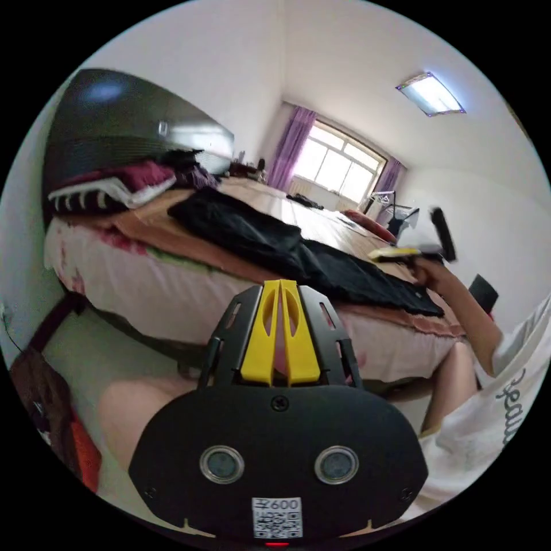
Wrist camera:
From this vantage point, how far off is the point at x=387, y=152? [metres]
4.482
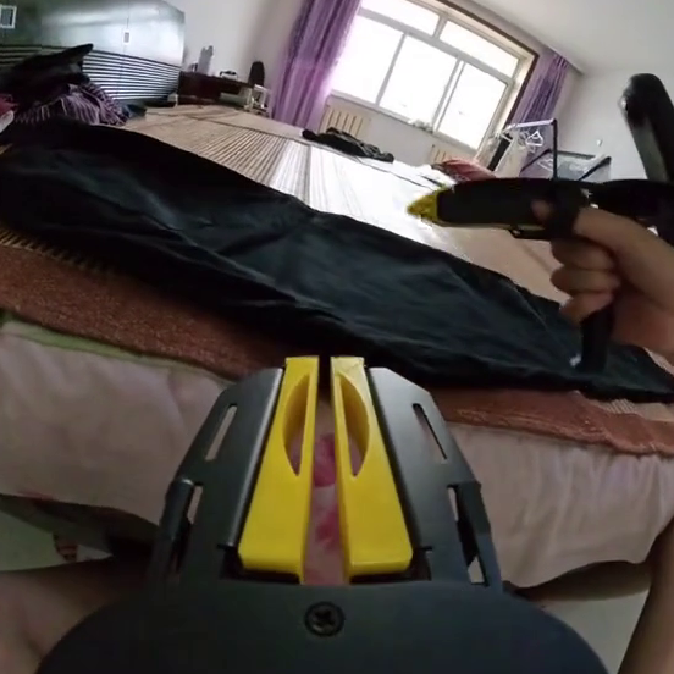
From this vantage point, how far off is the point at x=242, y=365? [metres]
0.324
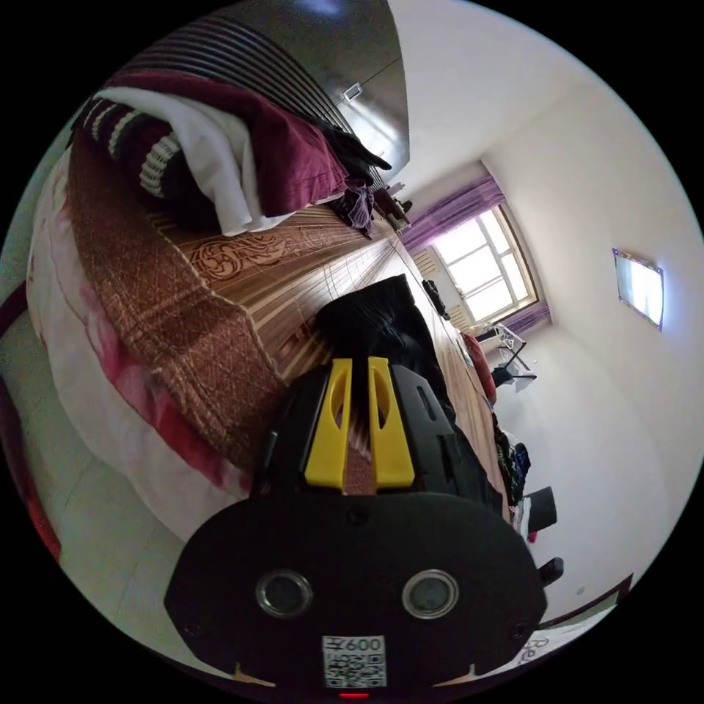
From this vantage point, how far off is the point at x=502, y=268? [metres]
5.347
